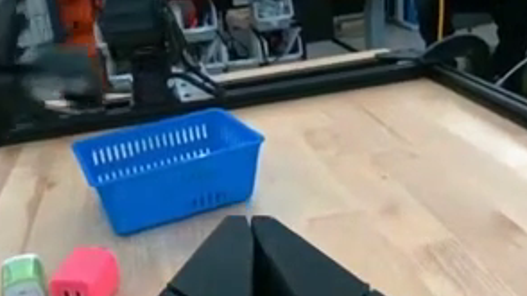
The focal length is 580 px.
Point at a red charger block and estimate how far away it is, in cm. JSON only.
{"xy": [86, 278], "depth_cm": 38.0}
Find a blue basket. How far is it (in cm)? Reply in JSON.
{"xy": [171, 169], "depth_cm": 47.5}
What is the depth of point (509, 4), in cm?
256.8
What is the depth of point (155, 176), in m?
0.472
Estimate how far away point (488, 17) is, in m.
2.635
